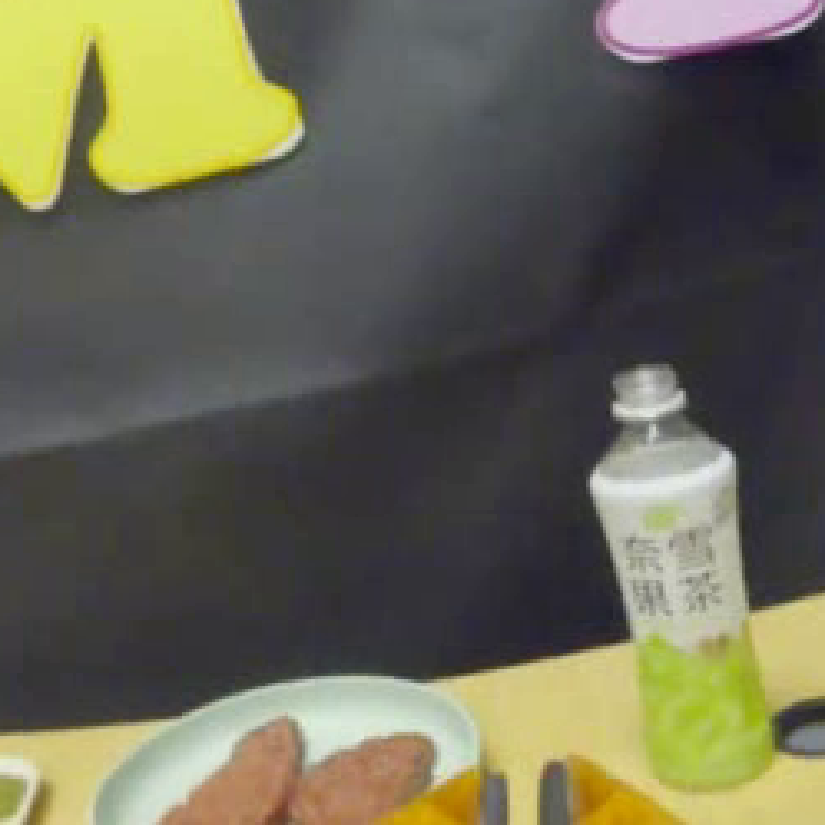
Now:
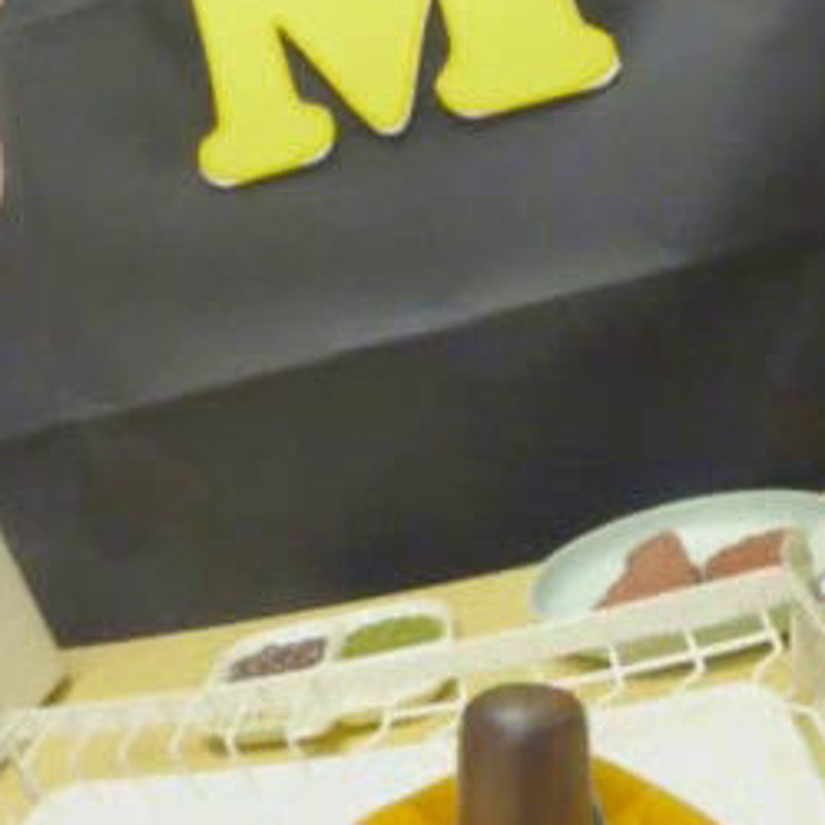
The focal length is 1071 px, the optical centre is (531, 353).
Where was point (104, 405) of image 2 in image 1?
out of view
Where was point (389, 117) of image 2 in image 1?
[37, 190]
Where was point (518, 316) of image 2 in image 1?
[164, 428]
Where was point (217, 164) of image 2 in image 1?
out of view
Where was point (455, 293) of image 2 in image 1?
[96, 399]
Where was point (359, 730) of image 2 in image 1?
out of view
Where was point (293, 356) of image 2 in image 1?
out of view
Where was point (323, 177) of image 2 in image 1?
out of view
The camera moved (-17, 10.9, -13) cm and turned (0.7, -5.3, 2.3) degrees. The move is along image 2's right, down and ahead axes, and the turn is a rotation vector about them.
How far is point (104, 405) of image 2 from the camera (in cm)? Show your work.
Same point in image 1: out of view, so can't triangulate
Depth ~ 82.7 cm
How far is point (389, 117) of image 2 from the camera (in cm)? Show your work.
Same point in image 1: (37, 190)
Lens distortion: too large to triangulate
Depth ~ 83.2 cm
